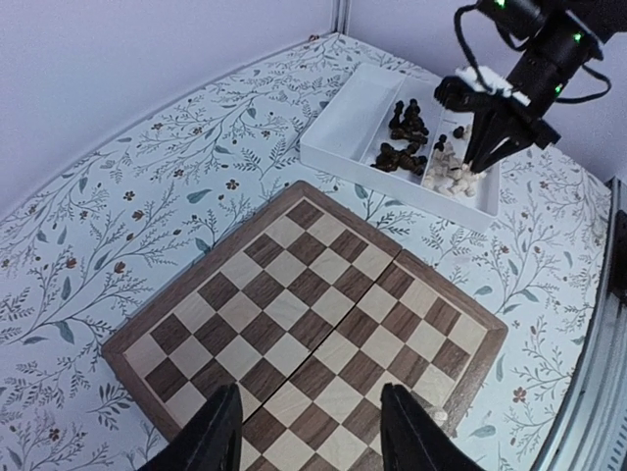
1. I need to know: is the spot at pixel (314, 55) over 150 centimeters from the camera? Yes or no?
no
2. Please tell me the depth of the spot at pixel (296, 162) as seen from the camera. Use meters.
0.438 meters
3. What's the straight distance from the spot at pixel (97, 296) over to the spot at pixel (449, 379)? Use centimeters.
36.8 centimeters
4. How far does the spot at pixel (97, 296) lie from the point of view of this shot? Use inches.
12.4 inches
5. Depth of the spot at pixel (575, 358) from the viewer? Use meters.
0.289 meters
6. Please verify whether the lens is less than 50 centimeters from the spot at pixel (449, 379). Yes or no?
yes
